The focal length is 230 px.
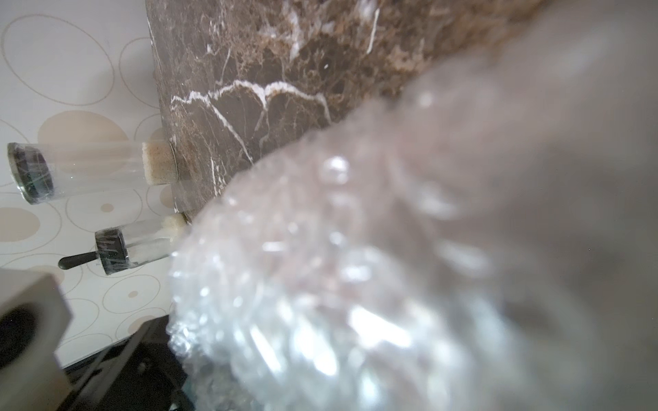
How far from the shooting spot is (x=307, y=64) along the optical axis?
10.9 cm

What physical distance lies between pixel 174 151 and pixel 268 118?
27.7 cm

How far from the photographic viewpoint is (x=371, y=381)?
64 mm

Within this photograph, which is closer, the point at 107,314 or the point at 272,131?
the point at 272,131

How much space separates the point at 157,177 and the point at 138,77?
0.561ft

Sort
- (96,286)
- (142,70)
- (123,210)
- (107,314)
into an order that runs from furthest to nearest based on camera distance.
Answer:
(107,314), (96,286), (123,210), (142,70)

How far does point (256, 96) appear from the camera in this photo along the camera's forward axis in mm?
148

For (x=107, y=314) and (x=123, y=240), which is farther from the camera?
(x=107, y=314)

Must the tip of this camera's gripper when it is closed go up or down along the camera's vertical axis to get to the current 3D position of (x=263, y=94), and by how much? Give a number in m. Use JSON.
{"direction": "up", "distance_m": 0.114}

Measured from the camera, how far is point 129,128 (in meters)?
0.40

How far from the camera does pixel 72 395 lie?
0.12 meters

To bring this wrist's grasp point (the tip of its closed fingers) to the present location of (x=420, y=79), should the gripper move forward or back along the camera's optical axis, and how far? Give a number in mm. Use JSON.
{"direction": "back", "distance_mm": 21}

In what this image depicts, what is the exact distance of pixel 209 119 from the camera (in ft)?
0.71

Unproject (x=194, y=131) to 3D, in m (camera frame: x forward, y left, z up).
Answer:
(0.258, 0.149, 0.076)

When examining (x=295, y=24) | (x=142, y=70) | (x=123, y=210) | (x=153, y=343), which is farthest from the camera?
(x=123, y=210)

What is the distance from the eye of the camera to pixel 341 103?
9.9cm

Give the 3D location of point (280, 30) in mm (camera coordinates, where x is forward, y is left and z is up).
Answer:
(119, 24, 84)

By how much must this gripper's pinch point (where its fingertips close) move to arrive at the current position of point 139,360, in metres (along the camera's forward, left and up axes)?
(0.037, 0.109, -0.033)

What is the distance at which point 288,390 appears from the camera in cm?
6.2

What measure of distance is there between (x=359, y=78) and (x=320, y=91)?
0.90 inches

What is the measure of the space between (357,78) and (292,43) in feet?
0.15

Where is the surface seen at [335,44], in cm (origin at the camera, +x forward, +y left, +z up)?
(9.6, -0.3, 6.2)

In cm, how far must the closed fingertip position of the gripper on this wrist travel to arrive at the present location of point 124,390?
11.5

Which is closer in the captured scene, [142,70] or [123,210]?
[142,70]

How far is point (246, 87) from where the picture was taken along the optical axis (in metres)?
0.15

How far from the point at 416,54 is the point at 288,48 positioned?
7.1 cm
